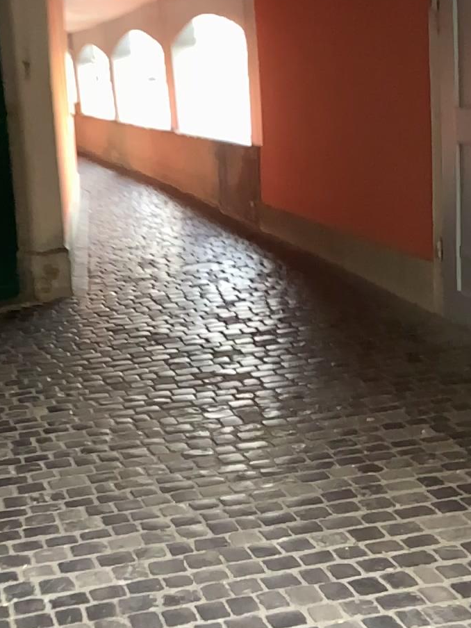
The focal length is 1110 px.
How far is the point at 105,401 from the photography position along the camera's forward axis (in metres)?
4.59

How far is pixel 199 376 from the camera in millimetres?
4869

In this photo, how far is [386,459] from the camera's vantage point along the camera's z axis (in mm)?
3835

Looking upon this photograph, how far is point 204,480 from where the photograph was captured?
3735mm

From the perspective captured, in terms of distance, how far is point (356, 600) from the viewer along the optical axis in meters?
2.88

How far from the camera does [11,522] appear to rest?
3454 millimetres
